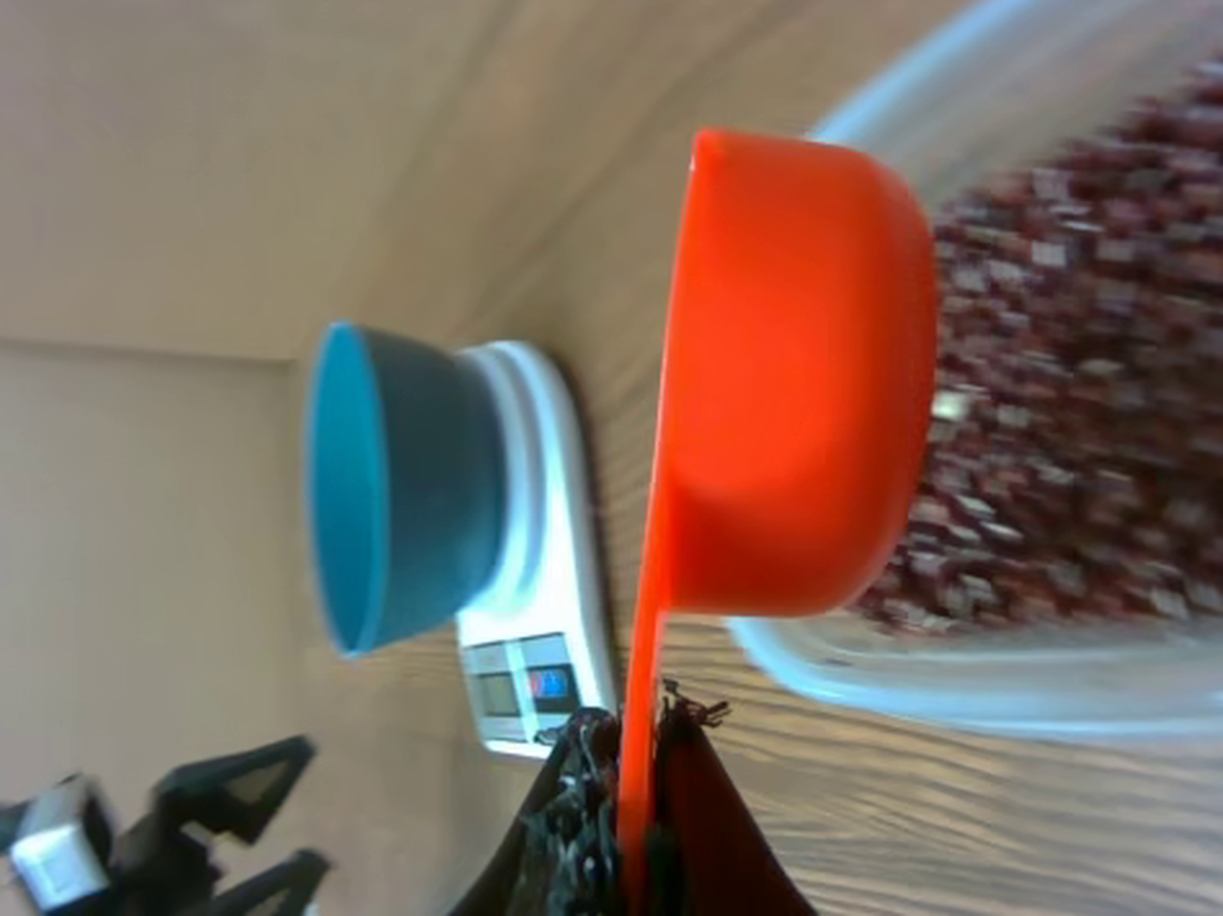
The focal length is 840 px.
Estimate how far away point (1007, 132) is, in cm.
16.0
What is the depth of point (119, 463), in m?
1.00
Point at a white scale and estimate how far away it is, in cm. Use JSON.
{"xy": [532, 620], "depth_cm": 41.6}
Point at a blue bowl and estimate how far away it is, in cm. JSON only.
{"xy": [406, 476], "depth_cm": 35.5}
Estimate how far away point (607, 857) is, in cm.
6.3
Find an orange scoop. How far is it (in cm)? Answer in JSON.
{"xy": [801, 326], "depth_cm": 8.9}
